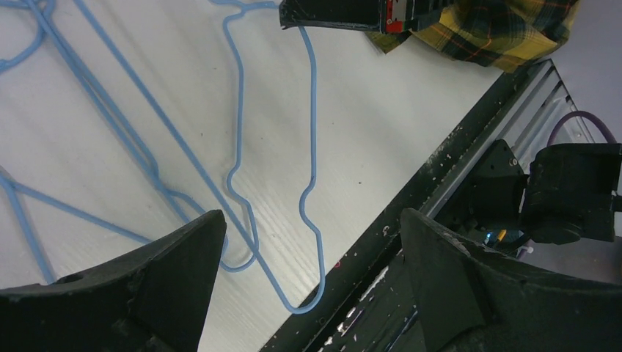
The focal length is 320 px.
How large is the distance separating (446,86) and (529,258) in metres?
0.265

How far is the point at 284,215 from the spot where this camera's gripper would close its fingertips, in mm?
145

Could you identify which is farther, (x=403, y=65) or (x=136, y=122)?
(x=403, y=65)

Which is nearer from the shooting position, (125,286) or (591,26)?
(125,286)

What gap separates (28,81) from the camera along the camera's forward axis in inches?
8.59

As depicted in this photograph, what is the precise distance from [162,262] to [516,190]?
1.192ft

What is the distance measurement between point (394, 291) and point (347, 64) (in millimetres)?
246

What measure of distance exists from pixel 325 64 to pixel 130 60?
176 mm

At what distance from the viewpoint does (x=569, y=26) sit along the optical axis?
16.21 inches

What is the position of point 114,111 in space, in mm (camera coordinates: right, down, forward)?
(-153, -50, 239)

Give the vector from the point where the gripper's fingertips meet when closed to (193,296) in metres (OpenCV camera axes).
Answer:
(-0.041, 0.023, -0.040)

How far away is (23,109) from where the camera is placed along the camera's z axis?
21.5cm

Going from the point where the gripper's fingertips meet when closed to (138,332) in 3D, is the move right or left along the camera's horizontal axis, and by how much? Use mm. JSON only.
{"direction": "left", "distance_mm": 41}

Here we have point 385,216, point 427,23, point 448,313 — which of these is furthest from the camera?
point 385,216

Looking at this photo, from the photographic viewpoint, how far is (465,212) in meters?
0.378

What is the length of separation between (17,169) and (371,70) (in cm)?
31.9

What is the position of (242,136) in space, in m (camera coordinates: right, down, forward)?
(-0.065, -0.036, 0.281)

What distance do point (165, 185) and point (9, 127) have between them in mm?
103

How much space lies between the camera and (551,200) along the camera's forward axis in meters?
0.278

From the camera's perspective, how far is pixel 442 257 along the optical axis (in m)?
0.100

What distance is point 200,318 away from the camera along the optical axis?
0.382 feet

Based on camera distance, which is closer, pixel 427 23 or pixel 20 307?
pixel 20 307

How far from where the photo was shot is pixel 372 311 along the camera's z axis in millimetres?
318

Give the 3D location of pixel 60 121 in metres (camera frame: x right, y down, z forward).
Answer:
(-0.182, -0.040, 0.224)

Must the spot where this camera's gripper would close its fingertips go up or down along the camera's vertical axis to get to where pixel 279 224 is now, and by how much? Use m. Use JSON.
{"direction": "down", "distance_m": 0.024}

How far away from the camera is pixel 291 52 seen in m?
0.311

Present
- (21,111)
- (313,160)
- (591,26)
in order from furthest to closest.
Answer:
(591,26) → (313,160) → (21,111)
